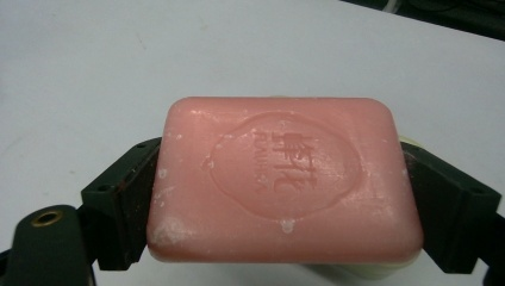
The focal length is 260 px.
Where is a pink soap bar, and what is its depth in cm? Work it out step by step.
Position in the image: (282, 185)
Edges: (284, 98), (284, 261)
Size in pixels = 261 − 98 = 163 px
Real size ≈ 4.8 cm
Distance = focal length × real size ÷ size in pixels = 260 × 4.8 ÷ 163 = 7.7 cm
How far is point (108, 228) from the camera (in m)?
0.064
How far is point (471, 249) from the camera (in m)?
0.065
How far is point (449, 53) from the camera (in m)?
0.255
